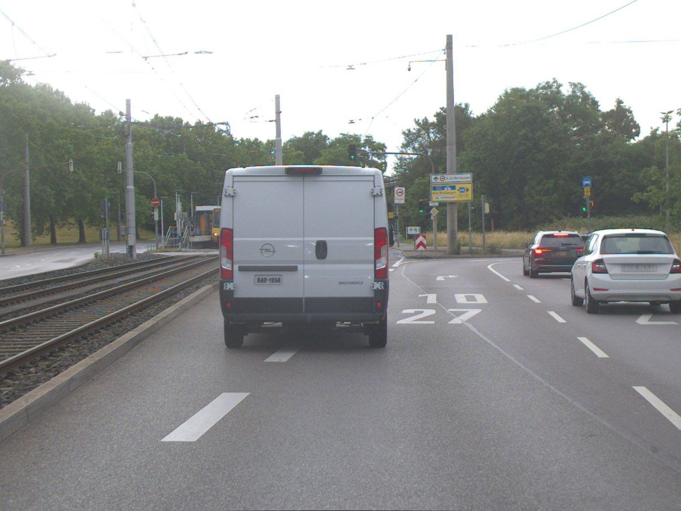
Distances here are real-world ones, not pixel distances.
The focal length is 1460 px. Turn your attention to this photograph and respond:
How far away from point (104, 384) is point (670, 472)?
5995 mm

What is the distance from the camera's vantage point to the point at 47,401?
11400 millimetres

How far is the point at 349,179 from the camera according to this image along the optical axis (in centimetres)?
1662

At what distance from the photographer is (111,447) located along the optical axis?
31.1 feet

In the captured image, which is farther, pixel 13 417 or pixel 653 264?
pixel 653 264

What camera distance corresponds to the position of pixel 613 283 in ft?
79.2

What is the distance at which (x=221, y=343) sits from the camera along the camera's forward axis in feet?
56.5

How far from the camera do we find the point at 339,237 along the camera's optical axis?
1662 centimetres

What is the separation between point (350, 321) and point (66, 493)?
30.4 feet

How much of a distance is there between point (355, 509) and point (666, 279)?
56.5ft

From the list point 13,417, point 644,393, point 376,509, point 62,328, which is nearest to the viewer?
point 376,509

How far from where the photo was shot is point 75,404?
466 inches

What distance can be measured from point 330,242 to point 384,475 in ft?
27.0

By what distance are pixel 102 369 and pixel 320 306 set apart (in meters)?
3.26

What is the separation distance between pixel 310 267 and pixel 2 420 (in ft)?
23.4

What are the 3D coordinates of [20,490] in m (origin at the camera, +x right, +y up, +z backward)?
(-1.76, -1.28, -8.00)

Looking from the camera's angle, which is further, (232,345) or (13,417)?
(232,345)

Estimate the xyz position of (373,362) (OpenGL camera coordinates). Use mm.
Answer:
(335, -1094, -15035)

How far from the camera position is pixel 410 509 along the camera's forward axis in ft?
24.6

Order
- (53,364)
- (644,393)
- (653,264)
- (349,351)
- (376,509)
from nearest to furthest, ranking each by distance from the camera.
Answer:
(376,509), (644,393), (53,364), (349,351), (653,264)

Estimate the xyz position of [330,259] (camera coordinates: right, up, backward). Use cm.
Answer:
(-12, -4, -1664)

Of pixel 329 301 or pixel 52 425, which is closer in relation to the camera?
pixel 52 425

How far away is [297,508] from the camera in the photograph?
7.49 m
